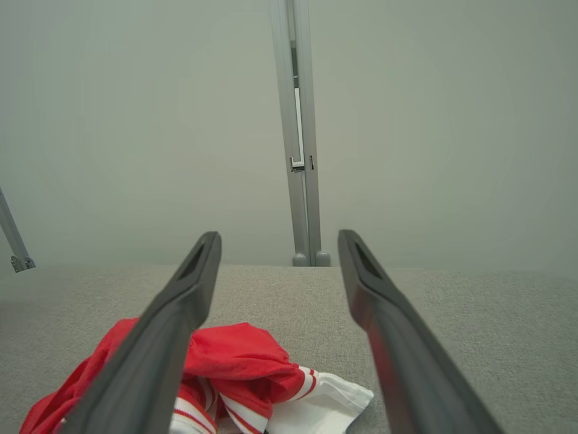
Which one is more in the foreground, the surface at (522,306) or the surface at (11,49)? The surface at (522,306).
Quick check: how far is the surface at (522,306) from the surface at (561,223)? About 41.8 centimetres.
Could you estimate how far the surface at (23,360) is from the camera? About 30.5 centimetres.
